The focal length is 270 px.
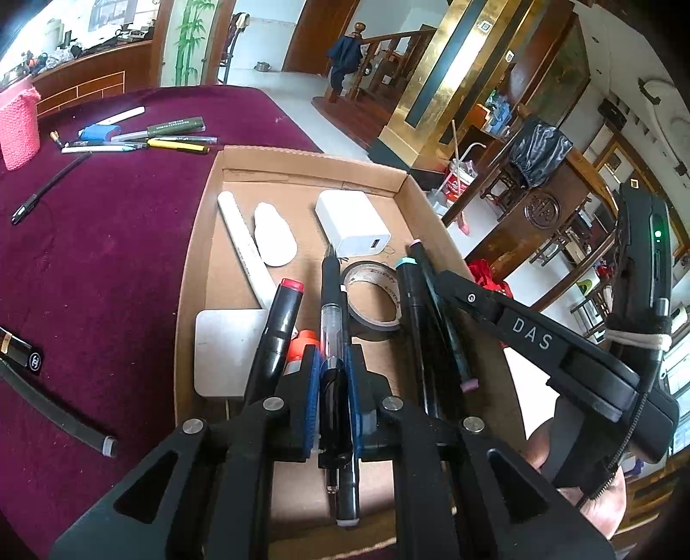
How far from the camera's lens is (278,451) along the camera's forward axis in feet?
0.22

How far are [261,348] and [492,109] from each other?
7.795 feet

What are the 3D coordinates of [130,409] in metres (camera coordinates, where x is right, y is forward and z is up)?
(-0.118, 0.110, -0.074)

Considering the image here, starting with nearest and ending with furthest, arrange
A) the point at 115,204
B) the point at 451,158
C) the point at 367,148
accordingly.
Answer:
the point at 115,204, the point at 451,158, the point at 367,148

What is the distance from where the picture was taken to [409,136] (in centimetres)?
172.0

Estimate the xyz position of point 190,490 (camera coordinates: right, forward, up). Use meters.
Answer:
(-0.034, 0.043, -0.050)

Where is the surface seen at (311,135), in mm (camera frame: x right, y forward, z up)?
(-167, 2040, 1272)

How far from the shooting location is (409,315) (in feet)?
0.56

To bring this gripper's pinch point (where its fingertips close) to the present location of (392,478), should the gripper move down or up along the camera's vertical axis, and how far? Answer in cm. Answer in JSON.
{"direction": "down", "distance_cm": 8.6}

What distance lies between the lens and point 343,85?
8.627 feet

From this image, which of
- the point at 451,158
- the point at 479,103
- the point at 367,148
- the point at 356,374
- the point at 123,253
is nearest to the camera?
the point at 356,374

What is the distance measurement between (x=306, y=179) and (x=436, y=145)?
1.90 metres

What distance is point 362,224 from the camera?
208mm

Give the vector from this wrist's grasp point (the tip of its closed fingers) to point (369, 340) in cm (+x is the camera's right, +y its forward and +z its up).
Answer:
(2.6, 4.7, -0.4)

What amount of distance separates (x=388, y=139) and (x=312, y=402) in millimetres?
2208

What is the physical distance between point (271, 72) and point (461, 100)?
3471 millimetres

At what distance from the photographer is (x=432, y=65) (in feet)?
4.28

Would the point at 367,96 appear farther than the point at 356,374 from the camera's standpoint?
Yes

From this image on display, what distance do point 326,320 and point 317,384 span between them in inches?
1.51

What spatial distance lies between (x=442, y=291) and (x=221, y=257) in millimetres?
160

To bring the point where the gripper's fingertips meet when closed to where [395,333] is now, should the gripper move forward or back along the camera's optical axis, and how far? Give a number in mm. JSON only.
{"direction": "forward", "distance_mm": 47}

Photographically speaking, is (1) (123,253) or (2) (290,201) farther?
(2) (290,201)

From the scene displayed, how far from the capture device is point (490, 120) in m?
1.55

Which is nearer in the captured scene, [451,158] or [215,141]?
[215,141]

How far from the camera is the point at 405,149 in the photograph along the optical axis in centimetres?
179.4

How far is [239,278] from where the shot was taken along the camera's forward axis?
18.2cm

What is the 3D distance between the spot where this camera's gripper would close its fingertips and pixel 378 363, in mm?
56
